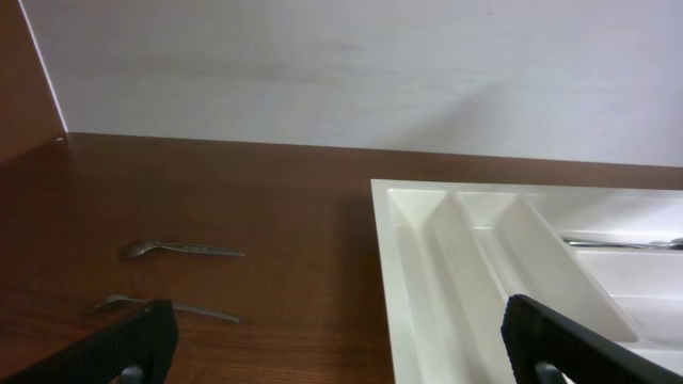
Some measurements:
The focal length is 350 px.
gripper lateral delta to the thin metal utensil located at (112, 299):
0.207m to the left.
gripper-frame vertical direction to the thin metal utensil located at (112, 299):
Down.
